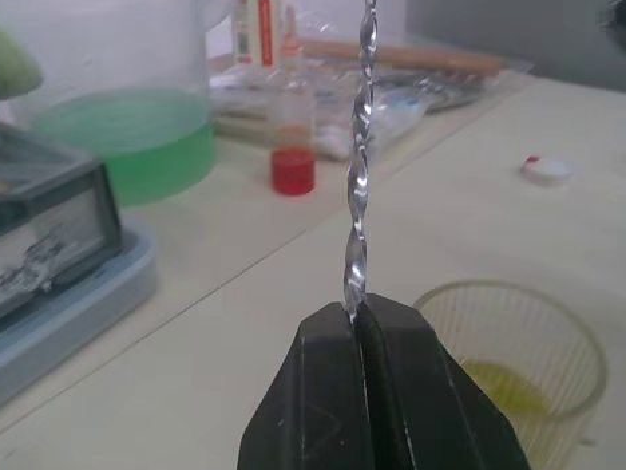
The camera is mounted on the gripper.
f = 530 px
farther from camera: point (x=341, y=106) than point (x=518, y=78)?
No.

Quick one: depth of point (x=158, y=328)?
The depth is 12.5 in.

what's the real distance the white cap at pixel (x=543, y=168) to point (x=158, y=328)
Straight line: 13.6 in.

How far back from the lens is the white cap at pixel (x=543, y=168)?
It's roughly 18.1 in from the lens.

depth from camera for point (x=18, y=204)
Somewhere near 10.5 in.

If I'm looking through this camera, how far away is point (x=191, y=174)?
About 17.8 in.

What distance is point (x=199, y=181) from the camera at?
It's about 18.4 in away.

